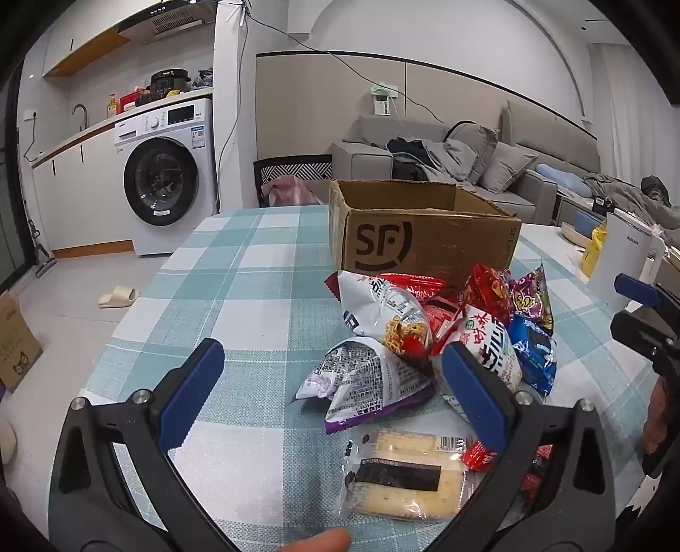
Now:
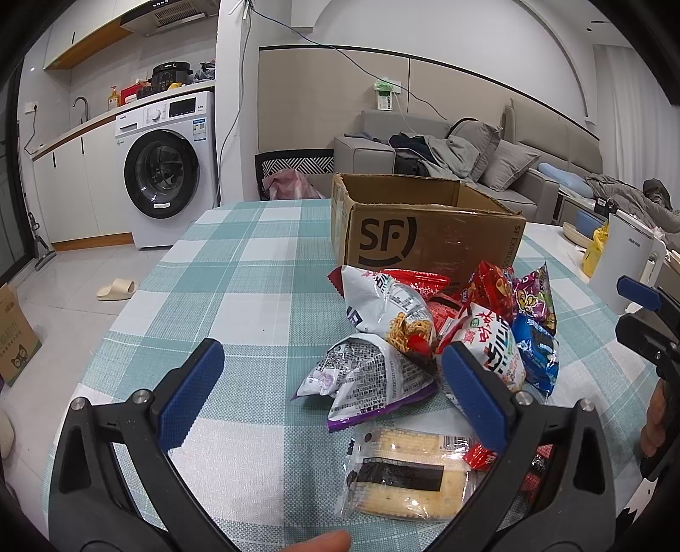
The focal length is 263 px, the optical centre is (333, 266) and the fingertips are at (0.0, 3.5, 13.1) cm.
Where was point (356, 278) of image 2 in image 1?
[352, 283]
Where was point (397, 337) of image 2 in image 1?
[393, 340]
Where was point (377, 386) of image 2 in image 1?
[373, 388]
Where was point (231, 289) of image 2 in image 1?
[231, 296]
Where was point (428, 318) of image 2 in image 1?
[423, 321]
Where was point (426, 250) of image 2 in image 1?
[421, 254]
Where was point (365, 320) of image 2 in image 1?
[362, 324]
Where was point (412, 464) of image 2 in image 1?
[409, 465]
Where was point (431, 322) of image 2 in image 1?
[426, 325]
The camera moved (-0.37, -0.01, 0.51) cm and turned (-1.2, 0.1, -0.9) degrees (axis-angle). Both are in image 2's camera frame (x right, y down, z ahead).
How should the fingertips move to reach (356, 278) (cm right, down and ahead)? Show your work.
In image 1: (352, 283)
Lens distortion: small
With the camera's turn undone = (352, 283) rotated by (1.2, -0.1, 0.9) degrees = (351, 278)
Parallax in x = 351 - 356 = -5 px, too small to triangulate
Depth by eye: about 22.1 cm
Right of the camera = (x - centre x) * depth / focal length = (356 - 333) * 22.1 / 263 = 1.9 cm
Down from the camera = (y - centre y) * depth / focal length = (278 - 266) * 22.1 / 263 = 1.0 cm
Offset = (right, down, depth) - fingertips = (1.9, 1.0, 22.1) - (0.0, 3.5, 13.1) = (1.9, -2.5, 9.0) cm
Between the fingers? no
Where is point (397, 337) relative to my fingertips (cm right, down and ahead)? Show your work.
In image 1: (393, 340)
Lens distortion: small
With the camera's turn undone = (393, 340) rotated by (1.2, -0.1, 0.9) degrees = (391, 335)
Parallax in x = 391 - 397 = -6 px, too small to triangulate
Depth by eye: about 18.8 cm
Right of the camera: about 4.8 cm
Down from the camera: about 5.3 cm
Offset = (right, down, depth) - fingertips = (4.8, 5.3, 18.8) - (0.0, 3.5, 13.1) = (4.8, 1.8, 5.7) cm
Between the fingers? no
